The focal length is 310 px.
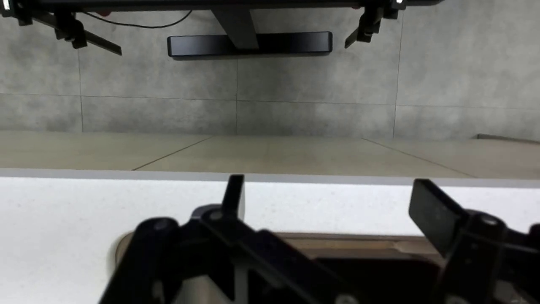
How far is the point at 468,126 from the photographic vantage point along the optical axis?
1185 mm

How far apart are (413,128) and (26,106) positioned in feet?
4.99

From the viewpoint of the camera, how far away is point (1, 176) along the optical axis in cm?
33.3

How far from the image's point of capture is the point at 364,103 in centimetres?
119.0

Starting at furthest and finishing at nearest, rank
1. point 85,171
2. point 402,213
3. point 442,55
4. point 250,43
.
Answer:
point 442,55, point 250,43, point 85,171, point 402,213

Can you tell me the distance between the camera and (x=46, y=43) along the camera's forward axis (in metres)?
1.20

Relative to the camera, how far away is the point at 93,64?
1.20 metres

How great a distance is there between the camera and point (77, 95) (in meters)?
1.22

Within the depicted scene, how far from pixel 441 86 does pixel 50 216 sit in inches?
49.40

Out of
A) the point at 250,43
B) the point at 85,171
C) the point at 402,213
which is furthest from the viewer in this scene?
the point at 250,43

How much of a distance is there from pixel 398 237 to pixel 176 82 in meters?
1.07

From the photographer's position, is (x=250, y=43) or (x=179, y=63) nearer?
(x=250, y=43)

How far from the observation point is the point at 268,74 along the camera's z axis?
46.85 inches

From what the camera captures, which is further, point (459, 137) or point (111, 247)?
point (459, 137)

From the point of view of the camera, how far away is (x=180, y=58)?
1187mm

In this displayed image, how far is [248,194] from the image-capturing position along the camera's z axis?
32.7cm

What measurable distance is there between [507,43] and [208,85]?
44.41 inches

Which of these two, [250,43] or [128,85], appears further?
[128,85]

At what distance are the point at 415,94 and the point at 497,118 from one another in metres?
0.33

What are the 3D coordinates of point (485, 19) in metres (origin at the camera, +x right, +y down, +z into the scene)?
(0.784, -0.493, 1.139)

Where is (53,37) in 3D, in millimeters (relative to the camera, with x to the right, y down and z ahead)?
(-842, -447, 1193)

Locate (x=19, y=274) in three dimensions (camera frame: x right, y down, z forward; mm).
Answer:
(-282, 135, 347)

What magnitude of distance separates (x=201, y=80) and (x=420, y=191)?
3.756ft
